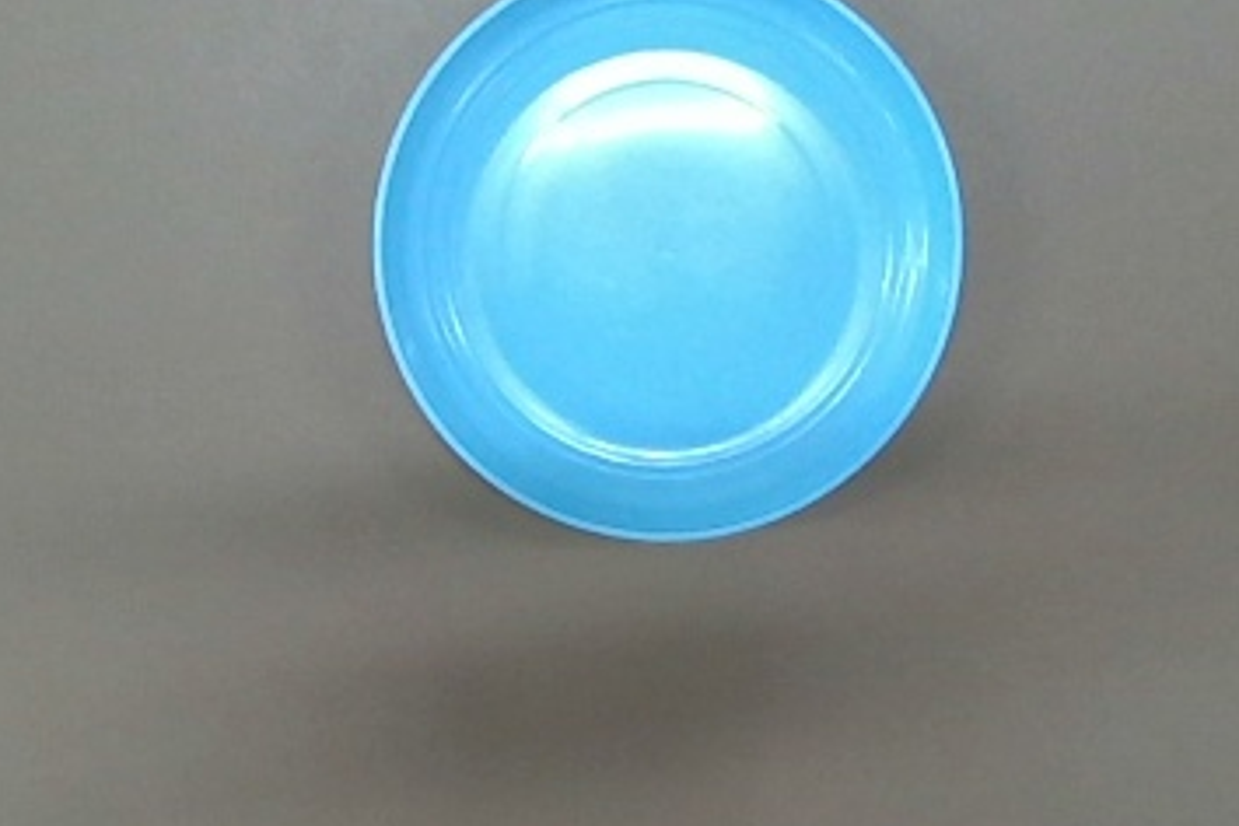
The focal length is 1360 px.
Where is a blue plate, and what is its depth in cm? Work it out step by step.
Location: (670, 197)
Edges: (376, 243), (960, 243)
Apparent size = 960 - 376 = 584 px
True size: about 19.6 cm
Distance from the camera = focal length * true size / apparent size = 1360 * 19.6 / 584 = 45.6 cm
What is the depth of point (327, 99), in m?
0.468
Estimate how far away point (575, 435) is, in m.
0.483
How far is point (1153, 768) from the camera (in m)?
0.519
